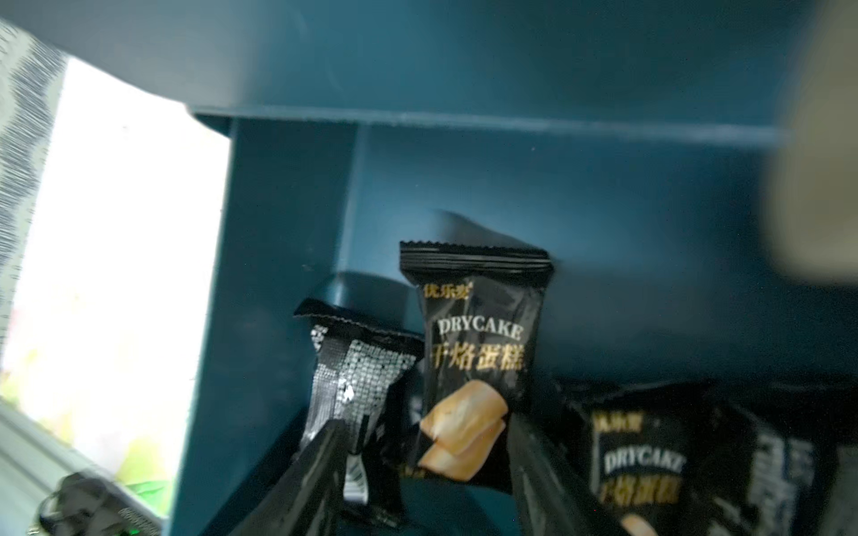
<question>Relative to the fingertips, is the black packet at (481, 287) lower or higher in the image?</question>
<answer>Higher</answer>
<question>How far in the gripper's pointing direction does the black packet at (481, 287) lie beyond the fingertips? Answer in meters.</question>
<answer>0.035</answer>
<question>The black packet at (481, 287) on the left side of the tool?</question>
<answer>No</answer>
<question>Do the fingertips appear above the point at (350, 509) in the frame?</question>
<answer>Yes</answer>
